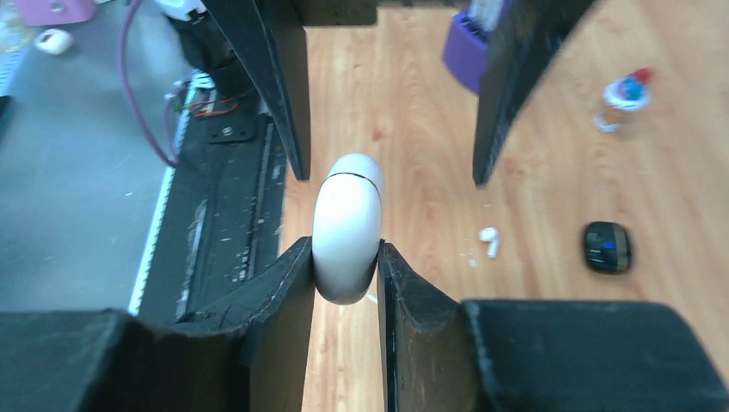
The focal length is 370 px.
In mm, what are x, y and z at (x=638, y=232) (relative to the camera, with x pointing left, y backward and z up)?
(-287, -378, -29)

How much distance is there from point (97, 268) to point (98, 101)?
288mm

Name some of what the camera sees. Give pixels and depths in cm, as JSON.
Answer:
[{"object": "small black case", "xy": [608, 247], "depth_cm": 35.3}, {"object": "white charging case", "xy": [346, 215], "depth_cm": 11.4}]

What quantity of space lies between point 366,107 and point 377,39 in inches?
5.29

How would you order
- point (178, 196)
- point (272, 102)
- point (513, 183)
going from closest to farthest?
1. point (272, 102)
2. point (513, 183)
3. point (178, 196)

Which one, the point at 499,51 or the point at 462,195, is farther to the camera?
the point at 462,195

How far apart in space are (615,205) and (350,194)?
0.393 metres

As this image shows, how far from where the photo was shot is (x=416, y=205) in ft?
1.390

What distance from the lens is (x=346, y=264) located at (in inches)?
4.71

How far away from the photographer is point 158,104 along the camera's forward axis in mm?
549

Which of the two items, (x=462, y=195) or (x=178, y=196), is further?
(x=178, y=196)

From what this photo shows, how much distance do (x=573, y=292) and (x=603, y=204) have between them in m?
0.108

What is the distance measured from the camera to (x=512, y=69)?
0.463 feet

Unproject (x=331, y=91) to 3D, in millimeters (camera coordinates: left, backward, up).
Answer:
(41, -520, 159)

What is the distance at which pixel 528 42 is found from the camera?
0.131m

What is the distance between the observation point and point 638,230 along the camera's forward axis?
1.242 feet

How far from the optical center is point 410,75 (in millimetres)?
516

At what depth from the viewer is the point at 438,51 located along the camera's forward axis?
53.0 centimetres
